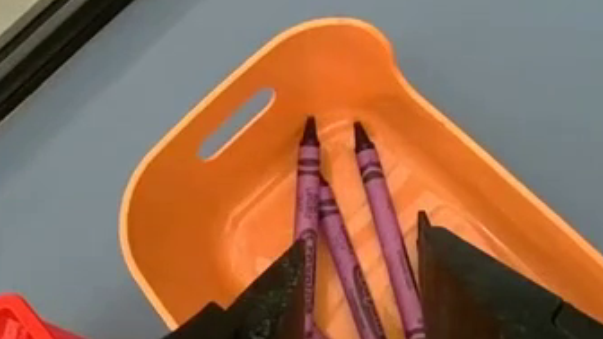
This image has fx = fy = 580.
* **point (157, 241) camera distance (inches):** 7.3
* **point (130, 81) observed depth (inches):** 10.3
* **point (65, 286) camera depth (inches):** 9.5
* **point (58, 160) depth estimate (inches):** 10.2
